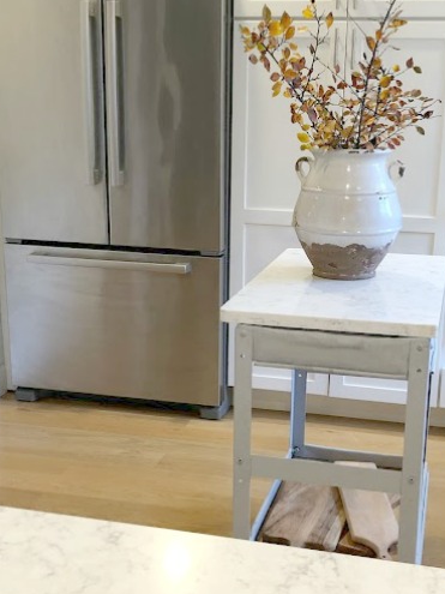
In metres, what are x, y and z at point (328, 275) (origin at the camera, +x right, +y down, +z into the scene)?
(0.26, -0.05, 2.15)

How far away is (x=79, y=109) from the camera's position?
10.8ft

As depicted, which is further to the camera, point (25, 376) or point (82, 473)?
point (25, 376)

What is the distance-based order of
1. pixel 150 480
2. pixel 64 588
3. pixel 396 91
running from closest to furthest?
pixel 64 588
pixel 396 91
pixel 150 480

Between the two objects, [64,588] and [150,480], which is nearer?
[64,588]

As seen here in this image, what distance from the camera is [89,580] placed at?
2.21 ft

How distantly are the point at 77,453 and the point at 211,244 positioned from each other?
894 mm

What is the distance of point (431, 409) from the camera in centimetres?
337

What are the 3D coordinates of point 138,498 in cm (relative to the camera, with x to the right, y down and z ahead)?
(-26, 63, 277)

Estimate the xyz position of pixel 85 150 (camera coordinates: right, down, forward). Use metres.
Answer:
(-0.50, -0.53, 3.30)

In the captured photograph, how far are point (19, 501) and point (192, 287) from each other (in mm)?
1034

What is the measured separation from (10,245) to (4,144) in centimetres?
39

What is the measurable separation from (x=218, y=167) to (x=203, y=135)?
5.0 inches

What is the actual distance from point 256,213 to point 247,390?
1.40 m

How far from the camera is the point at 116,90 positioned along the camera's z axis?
3.22 m

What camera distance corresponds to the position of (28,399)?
363 centimetres

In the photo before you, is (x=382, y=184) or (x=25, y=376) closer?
(x=382, y=184)

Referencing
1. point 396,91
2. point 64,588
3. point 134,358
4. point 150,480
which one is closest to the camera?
point 64,588

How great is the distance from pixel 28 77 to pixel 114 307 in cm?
90

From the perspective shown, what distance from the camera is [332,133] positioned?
2.04 m

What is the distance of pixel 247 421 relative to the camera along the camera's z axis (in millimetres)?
2040

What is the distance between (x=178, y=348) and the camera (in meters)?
3.40

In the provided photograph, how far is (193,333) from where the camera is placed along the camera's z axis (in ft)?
11.1
